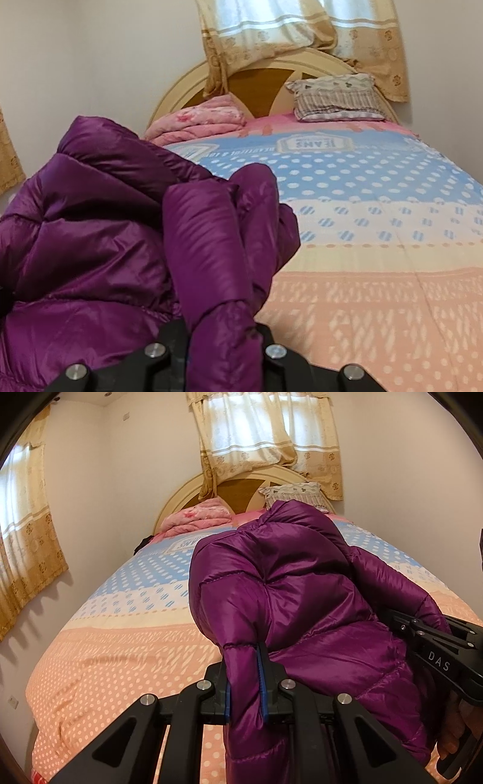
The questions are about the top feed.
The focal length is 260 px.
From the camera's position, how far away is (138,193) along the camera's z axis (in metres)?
0.136

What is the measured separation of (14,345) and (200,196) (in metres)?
0.127

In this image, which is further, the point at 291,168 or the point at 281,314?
the point at 291,168

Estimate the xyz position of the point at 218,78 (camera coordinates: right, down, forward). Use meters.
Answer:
(-0.145, -0.844, 1.711)

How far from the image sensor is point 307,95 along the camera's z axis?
4.909ft

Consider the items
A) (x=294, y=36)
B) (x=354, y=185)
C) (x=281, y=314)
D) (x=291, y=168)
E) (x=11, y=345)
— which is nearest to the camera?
(x=11, y=345)

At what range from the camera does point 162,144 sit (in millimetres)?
1440

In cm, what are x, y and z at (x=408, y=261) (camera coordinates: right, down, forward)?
(25.9, 8.7, 32.7)

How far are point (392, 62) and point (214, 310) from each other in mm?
1987

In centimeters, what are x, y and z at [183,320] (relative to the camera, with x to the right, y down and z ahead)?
(-2.1, 4.6, 8.7)

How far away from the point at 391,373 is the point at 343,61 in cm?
185.0

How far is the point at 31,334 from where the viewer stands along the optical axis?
8.3 cm

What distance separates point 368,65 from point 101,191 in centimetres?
193.9

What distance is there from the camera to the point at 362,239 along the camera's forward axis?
39.7 cm

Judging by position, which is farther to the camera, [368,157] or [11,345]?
[368,157]

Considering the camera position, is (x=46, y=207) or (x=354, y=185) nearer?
(x=46, y=207)

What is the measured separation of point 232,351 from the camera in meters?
0.063

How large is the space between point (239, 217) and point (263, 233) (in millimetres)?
14

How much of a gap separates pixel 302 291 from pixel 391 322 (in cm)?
12.6

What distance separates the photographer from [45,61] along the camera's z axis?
56.57 inches

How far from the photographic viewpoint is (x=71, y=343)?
8.2cm

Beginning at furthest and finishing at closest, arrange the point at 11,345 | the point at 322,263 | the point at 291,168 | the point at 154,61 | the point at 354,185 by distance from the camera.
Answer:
the point at 154,61 > the point at 291,168 > the point at 354,185 > the point at 322,263 > the point at 11,345

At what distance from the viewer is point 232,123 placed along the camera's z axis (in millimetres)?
1464
